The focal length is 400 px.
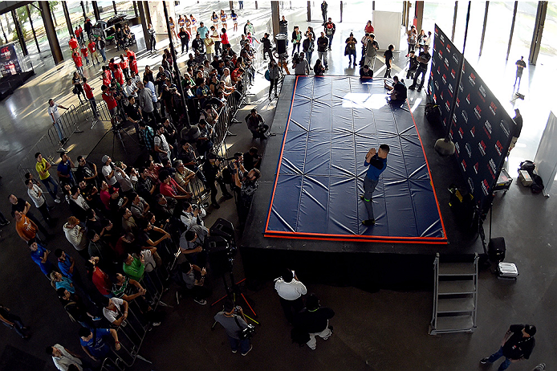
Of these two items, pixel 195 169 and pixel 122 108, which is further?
pixel 122 108

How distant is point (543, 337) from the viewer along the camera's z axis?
6.32 m

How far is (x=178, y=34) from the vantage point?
19.6 meters

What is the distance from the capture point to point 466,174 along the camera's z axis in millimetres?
8797

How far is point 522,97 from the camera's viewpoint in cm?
1292

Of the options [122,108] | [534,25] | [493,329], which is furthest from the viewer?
[534,25]

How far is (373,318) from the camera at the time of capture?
6793mm

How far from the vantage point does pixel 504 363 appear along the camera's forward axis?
562 centimetres

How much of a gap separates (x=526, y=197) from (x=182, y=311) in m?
7.85

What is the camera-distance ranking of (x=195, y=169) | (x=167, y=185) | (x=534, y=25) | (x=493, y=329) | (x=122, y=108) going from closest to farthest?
(x=493, y=329)
(x=167, y=185)
(x=195, y=169)
(x=122, y=108)
(x=534, y=25)

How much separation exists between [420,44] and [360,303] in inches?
458

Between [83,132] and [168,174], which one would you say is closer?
[168,174]

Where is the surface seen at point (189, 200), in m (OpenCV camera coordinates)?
(-1.86, 0.31, 8.36)

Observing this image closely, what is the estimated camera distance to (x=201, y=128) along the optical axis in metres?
9.46

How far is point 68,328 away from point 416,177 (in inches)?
288

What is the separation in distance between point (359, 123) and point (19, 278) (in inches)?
341

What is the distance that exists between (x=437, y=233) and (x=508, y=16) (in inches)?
533

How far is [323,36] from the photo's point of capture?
609 inches

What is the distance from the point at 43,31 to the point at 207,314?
20160 mm

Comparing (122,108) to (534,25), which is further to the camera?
(534,25)

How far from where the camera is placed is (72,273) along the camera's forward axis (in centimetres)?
692

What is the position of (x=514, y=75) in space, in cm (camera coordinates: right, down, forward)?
(903, -423, 1545)

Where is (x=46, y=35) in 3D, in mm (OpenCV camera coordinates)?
(-10943, -7074, 19031)
